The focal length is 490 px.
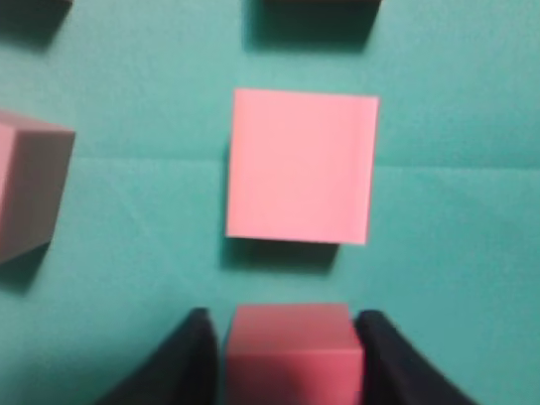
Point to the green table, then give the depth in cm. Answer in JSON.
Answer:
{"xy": [483, 227], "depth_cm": 13.9}

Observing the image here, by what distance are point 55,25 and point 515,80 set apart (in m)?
0.123

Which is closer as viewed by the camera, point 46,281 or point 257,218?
point 257,218

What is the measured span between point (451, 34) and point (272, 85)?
0.167 ft

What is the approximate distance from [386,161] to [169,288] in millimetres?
70

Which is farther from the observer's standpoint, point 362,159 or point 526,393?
point 526,393

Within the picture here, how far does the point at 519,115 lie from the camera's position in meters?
0.134

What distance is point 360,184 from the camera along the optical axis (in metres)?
0.104

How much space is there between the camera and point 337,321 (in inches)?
4.79

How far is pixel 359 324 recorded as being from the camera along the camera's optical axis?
0.111 meters

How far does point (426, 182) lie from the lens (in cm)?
13.7

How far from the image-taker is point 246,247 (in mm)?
134

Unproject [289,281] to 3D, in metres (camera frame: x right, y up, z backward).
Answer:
(0.005, -0.022, -0.135)

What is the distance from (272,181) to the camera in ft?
0.343

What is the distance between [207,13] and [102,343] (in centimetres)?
9.4

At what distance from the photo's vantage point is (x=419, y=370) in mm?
87

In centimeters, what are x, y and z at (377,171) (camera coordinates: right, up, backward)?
(3.0, 0.9, -13.7)
